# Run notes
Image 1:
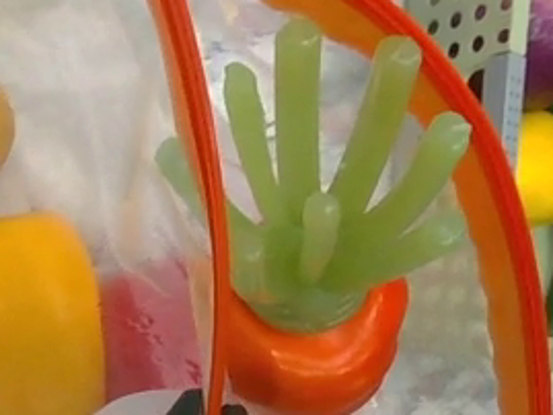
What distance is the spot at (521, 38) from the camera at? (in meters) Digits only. 0.366
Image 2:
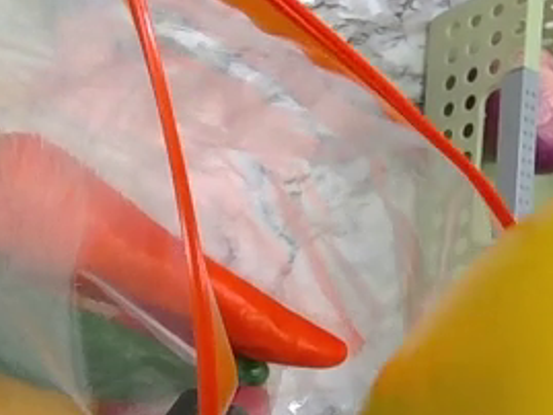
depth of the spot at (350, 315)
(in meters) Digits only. 0.419
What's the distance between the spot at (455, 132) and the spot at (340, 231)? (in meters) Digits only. 0.079
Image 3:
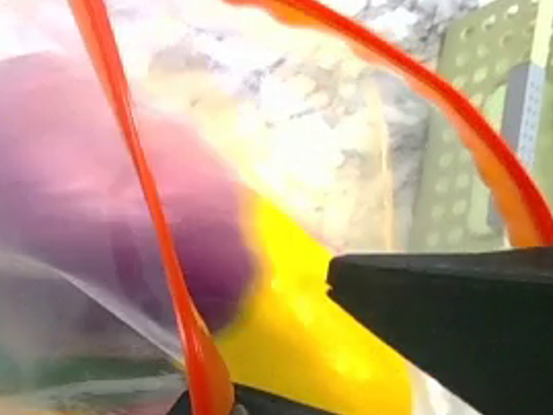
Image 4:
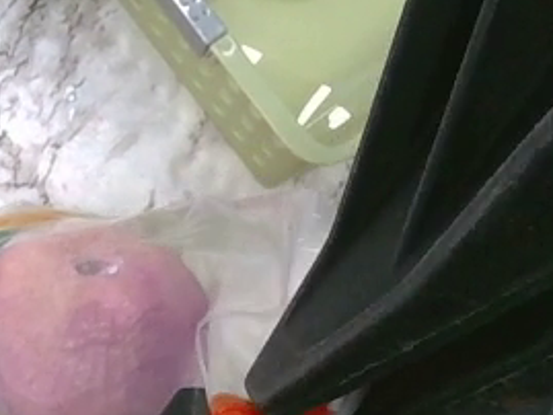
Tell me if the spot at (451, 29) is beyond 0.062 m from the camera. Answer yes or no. Yes
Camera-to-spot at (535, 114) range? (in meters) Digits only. 0.104
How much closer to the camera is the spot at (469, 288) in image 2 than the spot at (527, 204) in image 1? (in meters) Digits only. 0.308
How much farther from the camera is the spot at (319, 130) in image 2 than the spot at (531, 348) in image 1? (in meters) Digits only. 0.267
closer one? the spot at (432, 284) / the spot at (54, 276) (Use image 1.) spot at (54, 276)
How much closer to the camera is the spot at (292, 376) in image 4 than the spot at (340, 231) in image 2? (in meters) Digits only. 0.307
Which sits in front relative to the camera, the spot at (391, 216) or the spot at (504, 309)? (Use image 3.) spot at (504, 309)
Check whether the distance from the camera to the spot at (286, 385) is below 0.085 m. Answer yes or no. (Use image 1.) No
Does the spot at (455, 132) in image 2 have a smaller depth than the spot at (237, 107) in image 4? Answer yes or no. No
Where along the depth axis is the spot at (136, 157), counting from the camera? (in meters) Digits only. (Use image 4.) 0.378
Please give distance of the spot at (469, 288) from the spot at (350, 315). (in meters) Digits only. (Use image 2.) 0.310
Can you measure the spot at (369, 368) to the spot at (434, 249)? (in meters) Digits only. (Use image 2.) 0.078
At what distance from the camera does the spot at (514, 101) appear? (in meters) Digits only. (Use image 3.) 0.411
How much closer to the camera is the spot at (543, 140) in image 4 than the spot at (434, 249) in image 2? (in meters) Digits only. 0.369
